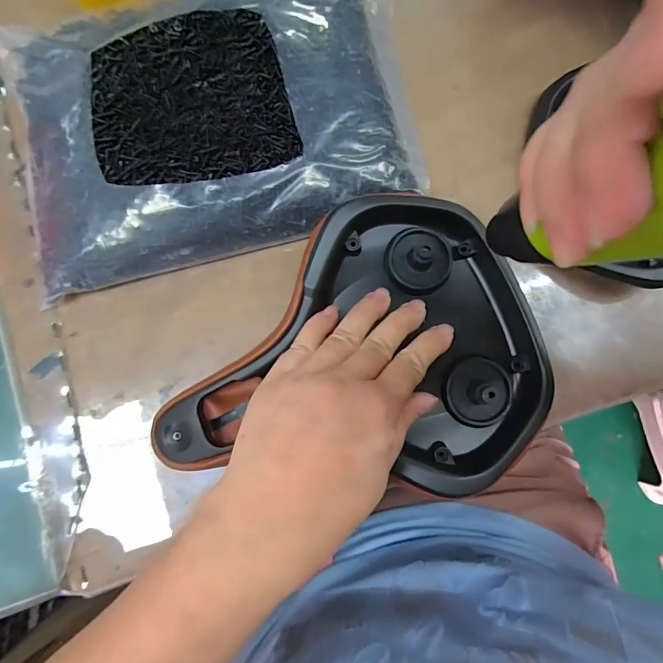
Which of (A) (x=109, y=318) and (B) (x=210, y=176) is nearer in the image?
(B) (x=210, y=176)

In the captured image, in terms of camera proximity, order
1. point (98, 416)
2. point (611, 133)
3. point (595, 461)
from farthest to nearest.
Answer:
point (595, 461) > point (98, 416) > point (611, 133)

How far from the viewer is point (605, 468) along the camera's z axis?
968mm

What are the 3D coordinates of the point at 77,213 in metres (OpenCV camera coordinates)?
(-0.177, -0.083, 0.285)

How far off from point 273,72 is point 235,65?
0.089ft

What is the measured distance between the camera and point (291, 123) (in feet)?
0.89

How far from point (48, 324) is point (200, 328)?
11.5 centimetres

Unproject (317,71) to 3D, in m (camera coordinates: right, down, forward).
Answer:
(-0.010, -0.180, 0.272)

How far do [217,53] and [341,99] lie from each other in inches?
3.63

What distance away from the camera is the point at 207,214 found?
10.88 inches

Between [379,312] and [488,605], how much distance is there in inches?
6.10

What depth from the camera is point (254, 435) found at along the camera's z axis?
205 mm

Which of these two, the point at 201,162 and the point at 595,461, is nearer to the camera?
the point at 201,162

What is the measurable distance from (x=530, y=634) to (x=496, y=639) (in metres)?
0.01

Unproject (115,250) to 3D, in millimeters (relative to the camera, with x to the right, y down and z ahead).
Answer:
(-150, -57, 285)

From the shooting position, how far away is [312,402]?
0.651ft

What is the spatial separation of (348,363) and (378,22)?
27.6 centimetres

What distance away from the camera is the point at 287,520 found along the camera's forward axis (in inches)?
7.14

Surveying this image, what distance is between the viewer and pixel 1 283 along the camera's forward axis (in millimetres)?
315

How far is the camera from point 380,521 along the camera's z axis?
0.33 m

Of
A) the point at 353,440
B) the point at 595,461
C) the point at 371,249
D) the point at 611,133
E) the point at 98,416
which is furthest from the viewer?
the point at 595,461

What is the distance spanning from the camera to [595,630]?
0.16 m

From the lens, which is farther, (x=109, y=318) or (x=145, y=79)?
(x=109, y=318)
